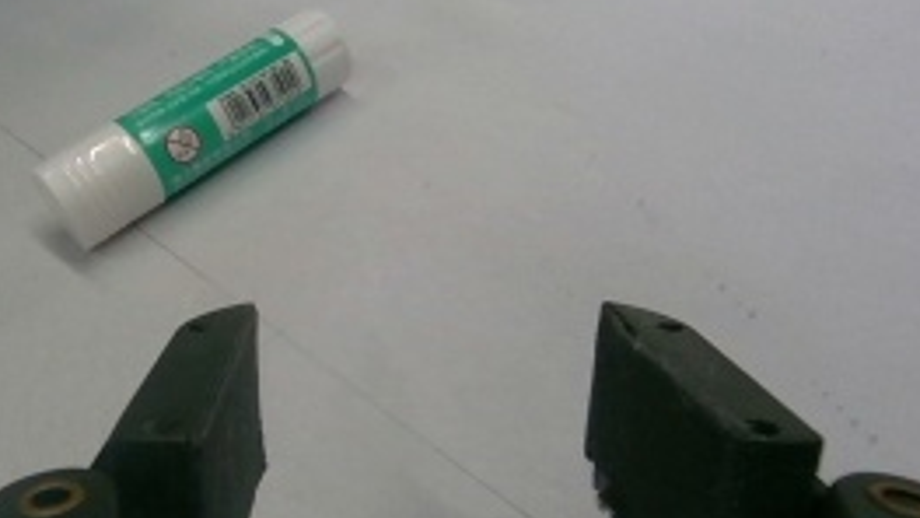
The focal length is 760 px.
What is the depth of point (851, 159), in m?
0.193
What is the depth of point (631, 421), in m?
0.089
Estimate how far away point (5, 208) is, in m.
0.228
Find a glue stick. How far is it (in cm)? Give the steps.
Pixel: (145, 155)
Opposite edges: (60, 209), (341, 44)
Apparent span = sqrt((341 - 60)^2 + (209 - 44)^2) = 326 px
Physical span: about 9.3 cm
Depth = focal length * physical span / apparent span = 760 * 9.3 / 326 = 21.7 cm
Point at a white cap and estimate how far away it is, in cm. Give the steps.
Pixel: (99, 180)
Opposite edges: (60, 210), (142, 157)
Apparent span = sqrt((142 - 60)^2 + (210 - 157)^2) = 98 px
Physical span: about 2.5 cm
Depth = focal length * physical span / apparent span = 760 * 2.5 / 98 = 19.4 cm
